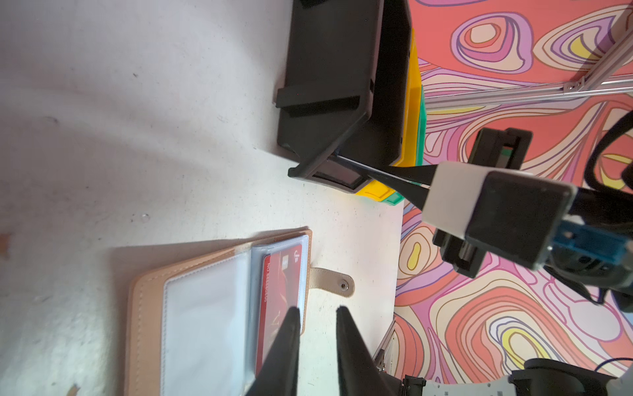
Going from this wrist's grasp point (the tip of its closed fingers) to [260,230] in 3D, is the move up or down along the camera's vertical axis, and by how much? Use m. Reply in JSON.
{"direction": "up", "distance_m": 0.025}

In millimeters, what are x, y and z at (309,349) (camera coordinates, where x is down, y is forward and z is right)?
(170, 258, -10)

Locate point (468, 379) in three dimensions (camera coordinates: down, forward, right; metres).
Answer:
(0.533, 0.679, 0.463)

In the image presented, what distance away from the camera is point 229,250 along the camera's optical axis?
14.3cm

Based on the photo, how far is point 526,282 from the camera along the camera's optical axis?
0.640m

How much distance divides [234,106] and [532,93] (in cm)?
91.4

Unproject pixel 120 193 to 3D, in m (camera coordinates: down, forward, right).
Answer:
(0.000, 0.096, -0.086)

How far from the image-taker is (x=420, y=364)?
2.448ft

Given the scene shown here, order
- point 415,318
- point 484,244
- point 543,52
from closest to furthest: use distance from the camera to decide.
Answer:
point 484,244 → point 543,52 → point 415,318

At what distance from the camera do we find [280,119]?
17.9cm

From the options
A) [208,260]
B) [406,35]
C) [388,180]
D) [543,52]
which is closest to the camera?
[208,260]

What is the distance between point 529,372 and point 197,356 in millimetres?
419

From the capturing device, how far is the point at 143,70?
9.9 cm

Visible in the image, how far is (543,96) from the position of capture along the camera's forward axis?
659mm

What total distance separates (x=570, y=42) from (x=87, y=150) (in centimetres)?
87.0

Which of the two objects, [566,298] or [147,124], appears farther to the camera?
[566,298]

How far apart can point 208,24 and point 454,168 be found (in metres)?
0.148

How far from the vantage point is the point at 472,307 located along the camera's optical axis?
2.271 feet

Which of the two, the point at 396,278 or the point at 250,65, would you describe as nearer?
the point at 250,65

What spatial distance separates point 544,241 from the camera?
7.8 cm

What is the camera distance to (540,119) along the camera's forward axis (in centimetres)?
67.4

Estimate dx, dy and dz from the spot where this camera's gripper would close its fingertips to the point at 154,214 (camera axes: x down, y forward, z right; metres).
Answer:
(-0.042, 0.014, -0.079)

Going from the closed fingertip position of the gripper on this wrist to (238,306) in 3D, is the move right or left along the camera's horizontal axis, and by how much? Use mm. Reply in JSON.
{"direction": "left", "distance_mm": 52}

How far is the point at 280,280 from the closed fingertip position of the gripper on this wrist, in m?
0.094

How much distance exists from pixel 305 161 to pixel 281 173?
4.2cm

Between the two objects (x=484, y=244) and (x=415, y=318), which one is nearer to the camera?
(x=484, y=244)

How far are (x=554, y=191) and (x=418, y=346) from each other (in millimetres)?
873
